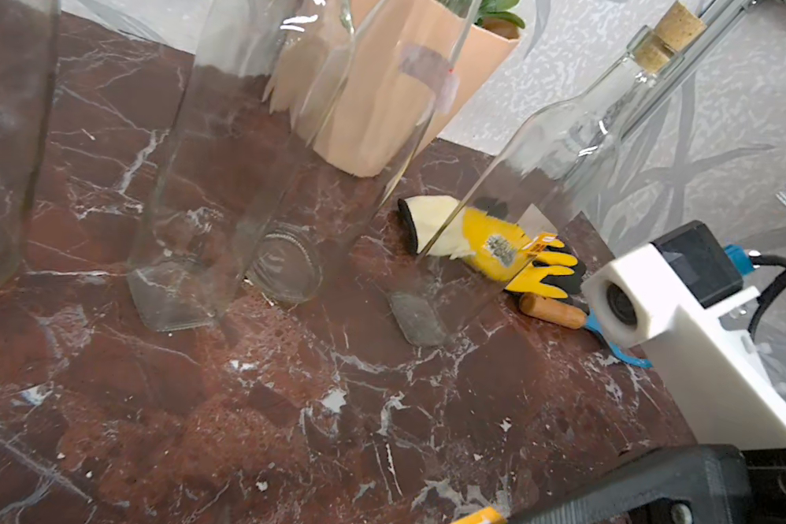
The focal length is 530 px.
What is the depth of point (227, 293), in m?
0.326
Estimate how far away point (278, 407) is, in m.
0.330
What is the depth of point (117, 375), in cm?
29.1
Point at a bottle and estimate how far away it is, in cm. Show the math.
Position in the image: (476, 235)
Edges: (390, 304), (699, 20)
Apparent span = √((699 − 390)² + (304 − 20)²) = 420 px
Actual span ≈ 28.2 cm
Distance = focal length × actual span ÷ apparent span = 530 × 28.2 ÷ 420 = 35.6 cm
